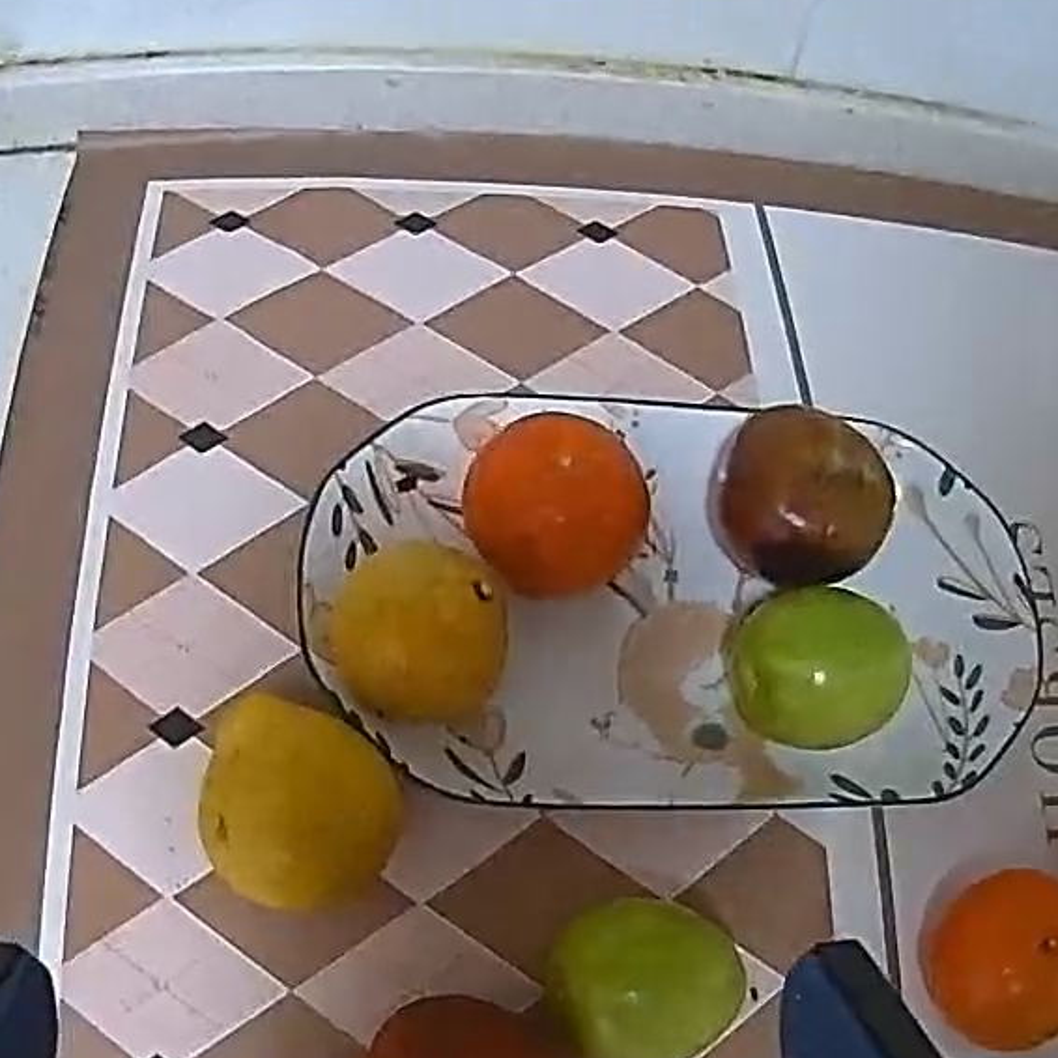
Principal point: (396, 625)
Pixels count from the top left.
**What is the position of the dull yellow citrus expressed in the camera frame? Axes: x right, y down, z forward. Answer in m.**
(0.001, -0.003, 0.344)

